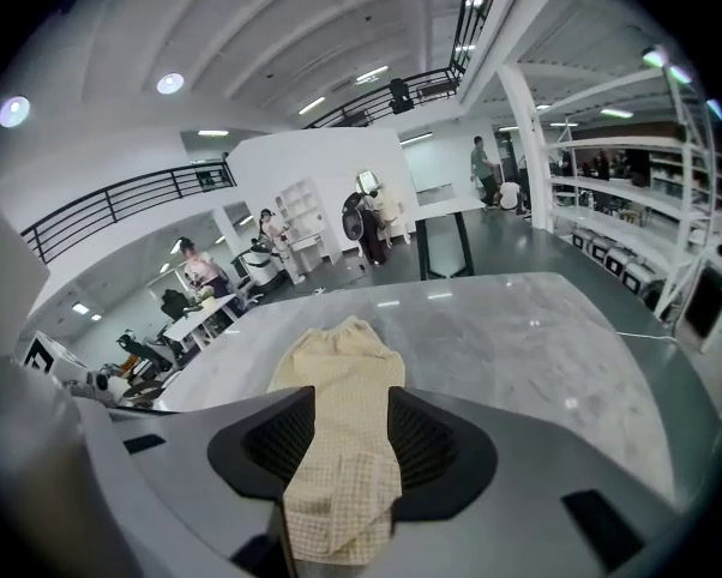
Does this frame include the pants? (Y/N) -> Y
